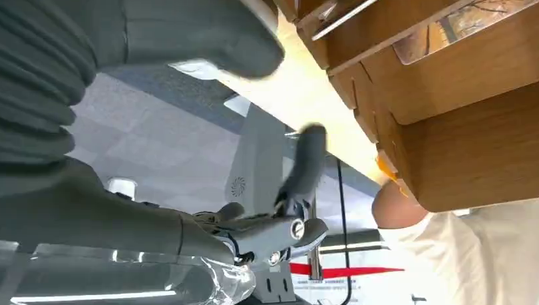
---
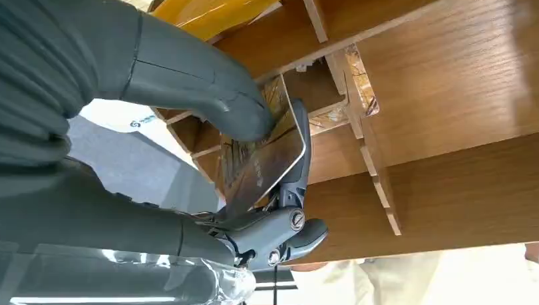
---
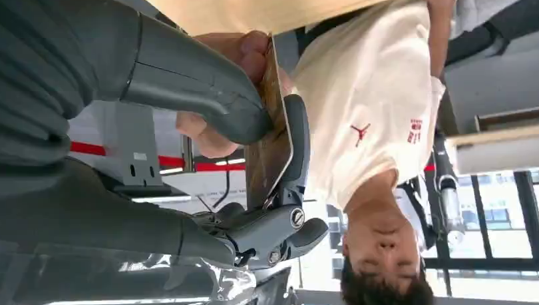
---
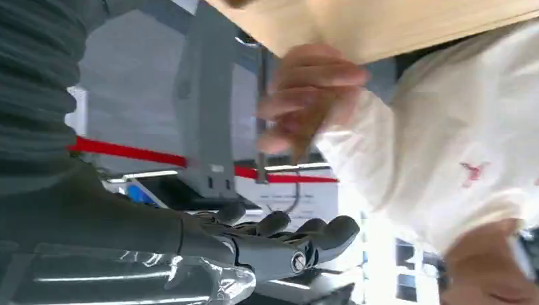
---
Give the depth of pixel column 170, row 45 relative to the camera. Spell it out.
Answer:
one thousand eight hundred thirty-six millimetres
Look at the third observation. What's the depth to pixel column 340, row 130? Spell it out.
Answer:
six hundred eighty-three millimetres
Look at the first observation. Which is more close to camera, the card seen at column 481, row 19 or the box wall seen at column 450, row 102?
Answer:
the card
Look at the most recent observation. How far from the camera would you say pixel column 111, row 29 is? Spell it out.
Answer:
one thousand six hundred sixty-five millimetres
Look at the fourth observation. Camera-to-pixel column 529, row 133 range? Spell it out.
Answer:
five hundred thirty-one millimetres
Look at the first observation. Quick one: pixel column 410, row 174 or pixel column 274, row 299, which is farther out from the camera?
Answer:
pixel column 274, row 299
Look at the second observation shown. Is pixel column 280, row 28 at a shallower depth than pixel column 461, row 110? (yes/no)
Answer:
yes
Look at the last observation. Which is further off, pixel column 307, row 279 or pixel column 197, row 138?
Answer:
pixel column 307, row 279
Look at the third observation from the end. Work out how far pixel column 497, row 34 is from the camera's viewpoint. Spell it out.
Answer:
one hundred forty-five millimetres
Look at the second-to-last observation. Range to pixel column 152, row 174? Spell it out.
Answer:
one thousand one hundred ninety-two millimetres
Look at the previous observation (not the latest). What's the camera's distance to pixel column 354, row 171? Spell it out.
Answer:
seven hundred twenty-one millimetres
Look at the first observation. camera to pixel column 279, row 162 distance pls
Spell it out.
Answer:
one thousand three hundred seventy-two millimetres
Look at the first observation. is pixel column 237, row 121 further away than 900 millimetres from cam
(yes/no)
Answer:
yes
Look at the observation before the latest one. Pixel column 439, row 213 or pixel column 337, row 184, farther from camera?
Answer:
pixel column 439, row 213
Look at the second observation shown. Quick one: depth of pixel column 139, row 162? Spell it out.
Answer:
one thousand eight hundred sixty-three millimetres
